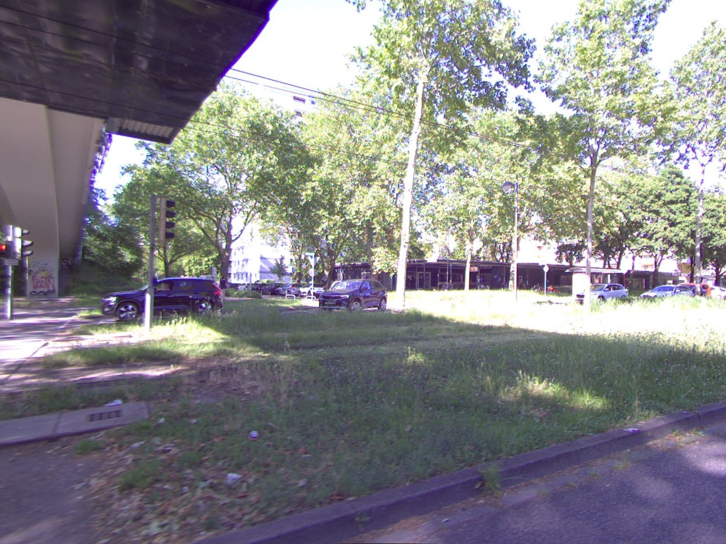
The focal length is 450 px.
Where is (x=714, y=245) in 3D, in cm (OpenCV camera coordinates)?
(4296, -319, 5218)

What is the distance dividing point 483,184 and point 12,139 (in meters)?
32.0

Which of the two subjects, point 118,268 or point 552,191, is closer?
point 118,268

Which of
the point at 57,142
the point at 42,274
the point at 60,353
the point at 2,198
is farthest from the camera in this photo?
the point at 42,274

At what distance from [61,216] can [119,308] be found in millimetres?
14010

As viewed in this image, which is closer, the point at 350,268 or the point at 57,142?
the point at 57,142

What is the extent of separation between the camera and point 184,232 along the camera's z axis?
69.5 metres

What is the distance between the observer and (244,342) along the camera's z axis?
8.90 meters

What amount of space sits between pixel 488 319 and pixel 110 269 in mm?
36817

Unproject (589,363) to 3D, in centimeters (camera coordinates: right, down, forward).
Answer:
(326, 127, 623)

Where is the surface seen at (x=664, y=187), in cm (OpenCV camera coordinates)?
(3901, -1056, 5558)

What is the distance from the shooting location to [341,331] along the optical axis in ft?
33.7

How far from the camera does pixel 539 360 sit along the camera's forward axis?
697cm

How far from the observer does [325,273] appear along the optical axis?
70415 mm

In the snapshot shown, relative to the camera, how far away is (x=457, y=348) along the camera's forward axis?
24.8 ft

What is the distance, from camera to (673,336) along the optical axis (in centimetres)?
781

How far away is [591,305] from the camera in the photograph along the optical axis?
19.8 meters

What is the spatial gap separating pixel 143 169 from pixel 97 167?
85.4 feet

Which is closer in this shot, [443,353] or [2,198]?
[443,353]

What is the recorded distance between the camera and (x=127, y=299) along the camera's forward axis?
56.7 feet

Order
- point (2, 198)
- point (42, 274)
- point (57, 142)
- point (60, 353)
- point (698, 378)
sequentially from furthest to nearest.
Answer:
point (42, 274) → point (2, 198) → point (57, 142) → point (60, 353) → point (698, 378)

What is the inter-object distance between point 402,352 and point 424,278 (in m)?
58.7

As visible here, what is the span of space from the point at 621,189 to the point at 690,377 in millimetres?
56322
